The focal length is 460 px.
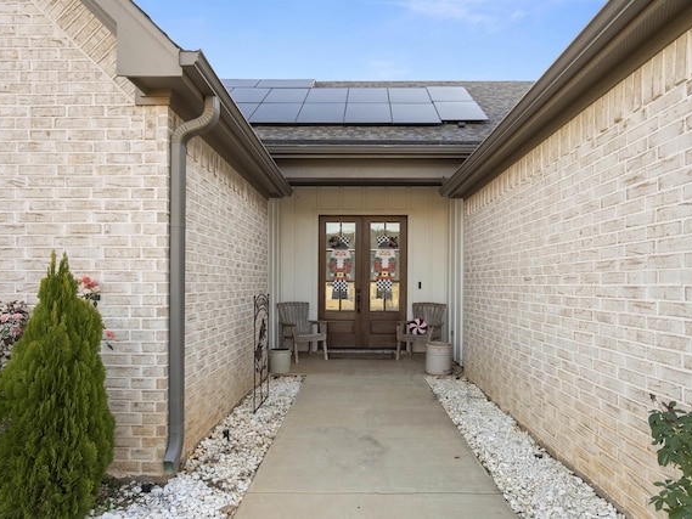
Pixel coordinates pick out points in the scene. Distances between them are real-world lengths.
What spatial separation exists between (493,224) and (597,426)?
105 inches

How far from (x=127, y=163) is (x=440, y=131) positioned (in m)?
4.65

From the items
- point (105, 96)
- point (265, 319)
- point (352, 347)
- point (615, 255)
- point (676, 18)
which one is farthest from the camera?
point (352, 347)

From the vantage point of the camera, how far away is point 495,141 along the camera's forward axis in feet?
13.5

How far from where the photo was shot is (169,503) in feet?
8.91

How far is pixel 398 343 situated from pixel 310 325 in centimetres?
154

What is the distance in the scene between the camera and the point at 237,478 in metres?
3.11

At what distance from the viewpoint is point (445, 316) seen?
7613 millimetres

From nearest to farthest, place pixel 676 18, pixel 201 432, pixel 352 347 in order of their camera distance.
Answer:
pixel 676 18 < pixel 201 432 < pixel 352 347

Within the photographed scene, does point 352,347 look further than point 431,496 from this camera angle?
Yes

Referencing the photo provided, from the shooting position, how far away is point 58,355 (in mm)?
2377

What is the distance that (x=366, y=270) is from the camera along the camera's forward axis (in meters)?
7.83

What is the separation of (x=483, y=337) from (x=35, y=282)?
4362 millimetres

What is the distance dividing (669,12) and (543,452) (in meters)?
2.92

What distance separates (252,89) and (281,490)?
761 cm

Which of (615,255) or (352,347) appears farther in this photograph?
(352,347)

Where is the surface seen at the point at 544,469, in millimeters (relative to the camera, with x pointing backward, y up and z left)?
(-3151, -1447, -1364)

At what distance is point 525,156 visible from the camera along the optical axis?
13.2 ft

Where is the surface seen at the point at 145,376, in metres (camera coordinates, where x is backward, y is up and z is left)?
(-2.97, -0.74, 1.28)

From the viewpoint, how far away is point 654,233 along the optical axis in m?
2.24

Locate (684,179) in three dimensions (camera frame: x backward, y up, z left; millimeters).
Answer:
(-2048, 361, -1521)

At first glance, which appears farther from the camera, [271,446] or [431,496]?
[271,446]

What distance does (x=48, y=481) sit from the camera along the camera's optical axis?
2.32 metres
